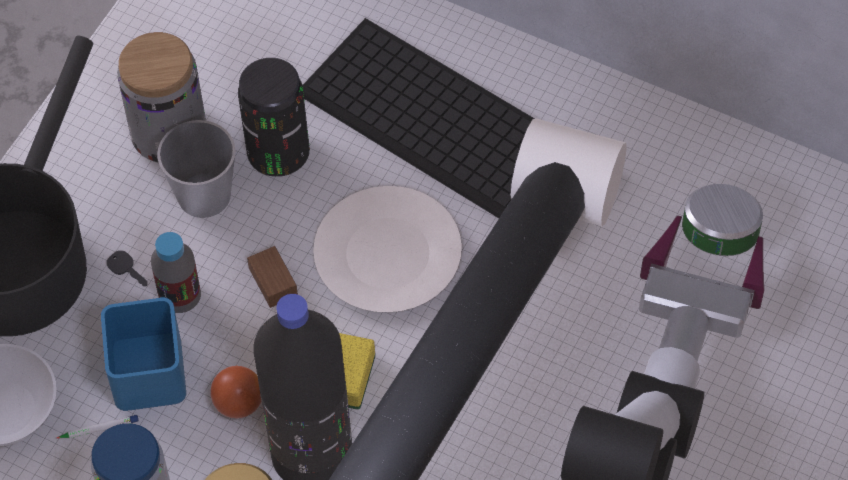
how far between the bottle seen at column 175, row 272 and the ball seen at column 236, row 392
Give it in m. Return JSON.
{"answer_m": 0.15}
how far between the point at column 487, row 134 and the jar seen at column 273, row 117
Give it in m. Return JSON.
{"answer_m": 0.27}
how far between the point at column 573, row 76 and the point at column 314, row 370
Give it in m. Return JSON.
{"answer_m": 0.64}
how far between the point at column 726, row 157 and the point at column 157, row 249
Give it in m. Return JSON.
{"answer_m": 0.67}
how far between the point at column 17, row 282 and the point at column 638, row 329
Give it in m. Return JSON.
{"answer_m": 0.69}
